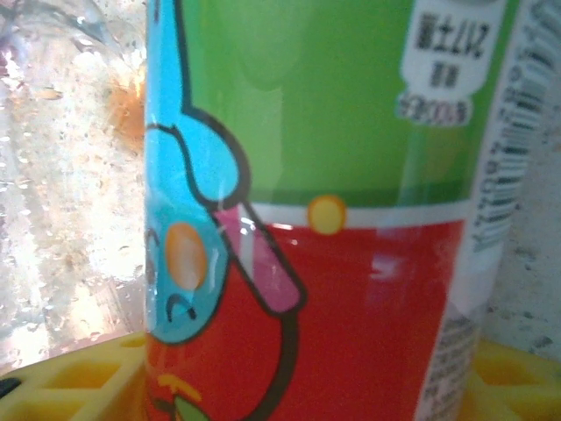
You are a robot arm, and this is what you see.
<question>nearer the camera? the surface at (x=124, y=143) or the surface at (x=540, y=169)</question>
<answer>surface at (x=540, y=169)</answer>
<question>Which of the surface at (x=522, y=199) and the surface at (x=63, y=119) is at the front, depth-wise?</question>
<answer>surface at (x=522, y=199)</answer>
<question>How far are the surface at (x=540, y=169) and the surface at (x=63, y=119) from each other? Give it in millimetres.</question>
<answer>174</answer>
